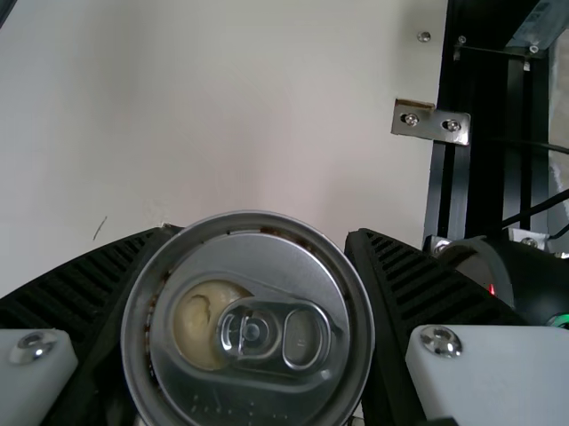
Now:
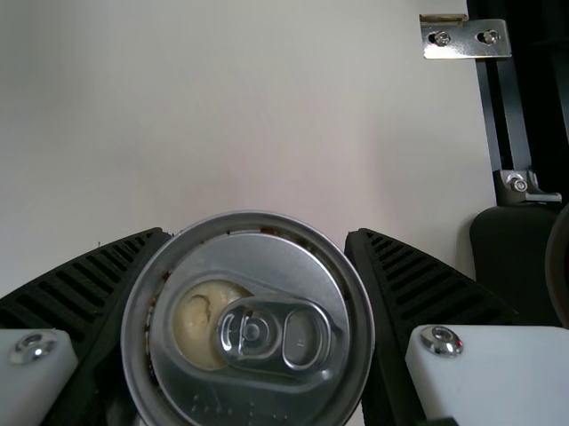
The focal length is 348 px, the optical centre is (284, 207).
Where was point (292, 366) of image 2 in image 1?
moved
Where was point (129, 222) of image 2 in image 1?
[130, 210]
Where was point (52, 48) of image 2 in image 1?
[116, 77]
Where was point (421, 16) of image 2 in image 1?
[397, 100]
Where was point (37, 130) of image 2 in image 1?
[89, 132]
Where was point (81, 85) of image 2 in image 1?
[127, 106]
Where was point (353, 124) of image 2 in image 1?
[317, 173]
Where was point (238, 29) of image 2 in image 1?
[250, 86]
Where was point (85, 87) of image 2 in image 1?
[130, 108]
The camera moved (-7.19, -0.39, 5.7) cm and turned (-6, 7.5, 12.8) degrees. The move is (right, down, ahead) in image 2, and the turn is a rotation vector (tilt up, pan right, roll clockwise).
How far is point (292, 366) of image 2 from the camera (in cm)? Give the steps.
Match in image 1: it moved, so can't triangulate
Depth ≈ 8.2 cm
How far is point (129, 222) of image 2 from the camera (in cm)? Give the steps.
Match in image 1: (130, 210)
Lens distortion: small
Without the rotation = (130, 210) rotated by (6, -7.5, -12.8) degrees = (73, 214)
Disparity in x = 73 - 129 = -56 px
Pixels from centre = 73 - 284 = -211 px
Depth = (focal length × move right - pixels from centre × move ahead) / disparity = (348 × (-7.19) - (-211) × 5.7) / (-56) = (-2502.12 - (-1202.7)) / (-56) = -1299.42 / (-56) = 23.2 cm
